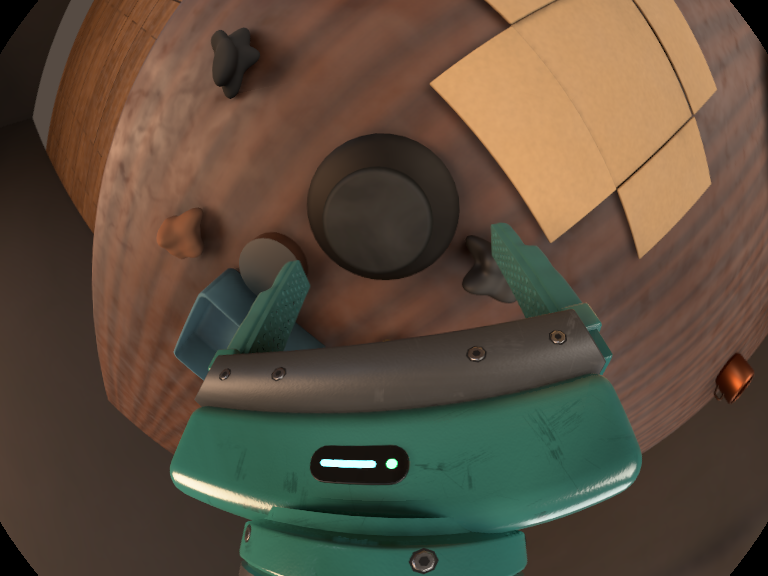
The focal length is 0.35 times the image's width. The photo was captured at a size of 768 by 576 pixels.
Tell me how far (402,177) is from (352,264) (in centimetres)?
6.3

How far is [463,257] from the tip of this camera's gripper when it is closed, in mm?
78

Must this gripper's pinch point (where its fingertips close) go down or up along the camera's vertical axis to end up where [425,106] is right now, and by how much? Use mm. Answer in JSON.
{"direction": "up", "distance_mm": 103}

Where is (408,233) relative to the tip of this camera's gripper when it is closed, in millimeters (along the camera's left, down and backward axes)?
(-9, -14, -7)

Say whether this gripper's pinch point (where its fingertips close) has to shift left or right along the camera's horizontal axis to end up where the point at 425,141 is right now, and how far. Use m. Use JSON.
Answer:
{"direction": "right", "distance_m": 0.022}

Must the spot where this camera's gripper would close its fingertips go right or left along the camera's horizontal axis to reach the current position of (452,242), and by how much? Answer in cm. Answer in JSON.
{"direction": "right", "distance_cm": 4.6}

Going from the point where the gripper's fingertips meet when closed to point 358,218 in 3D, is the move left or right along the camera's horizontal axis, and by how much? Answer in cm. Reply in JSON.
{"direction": "left", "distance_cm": 2.1}

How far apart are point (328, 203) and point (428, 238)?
6.3 cm

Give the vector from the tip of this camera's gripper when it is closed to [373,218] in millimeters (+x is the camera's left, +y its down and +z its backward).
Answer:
(12, -23, -4)

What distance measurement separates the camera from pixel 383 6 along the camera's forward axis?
0.113 metres

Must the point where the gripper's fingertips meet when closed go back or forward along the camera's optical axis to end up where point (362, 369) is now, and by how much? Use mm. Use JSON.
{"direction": "back", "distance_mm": 89}

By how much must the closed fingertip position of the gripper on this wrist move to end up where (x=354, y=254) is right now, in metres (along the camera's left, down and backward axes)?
(0.024, -0.003, -0.017)

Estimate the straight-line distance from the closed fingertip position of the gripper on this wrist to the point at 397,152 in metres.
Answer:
0.070

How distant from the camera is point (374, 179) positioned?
14.4 cm

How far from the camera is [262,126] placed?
0.538 feet

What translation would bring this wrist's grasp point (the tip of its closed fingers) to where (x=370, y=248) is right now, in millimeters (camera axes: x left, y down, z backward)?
(14, -6, -14)

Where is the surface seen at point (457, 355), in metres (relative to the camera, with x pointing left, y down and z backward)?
(-0.017, 0.015, -0.059)

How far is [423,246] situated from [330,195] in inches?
2.50

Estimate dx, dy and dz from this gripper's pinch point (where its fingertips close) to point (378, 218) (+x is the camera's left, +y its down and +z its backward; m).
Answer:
(0.009, -0.023, -0.004)

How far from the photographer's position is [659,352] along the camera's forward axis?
0.239 metres
